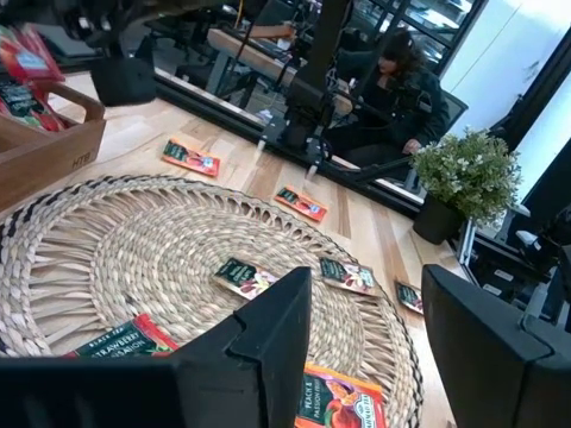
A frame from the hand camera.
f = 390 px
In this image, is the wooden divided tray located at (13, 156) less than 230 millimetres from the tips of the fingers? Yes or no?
no
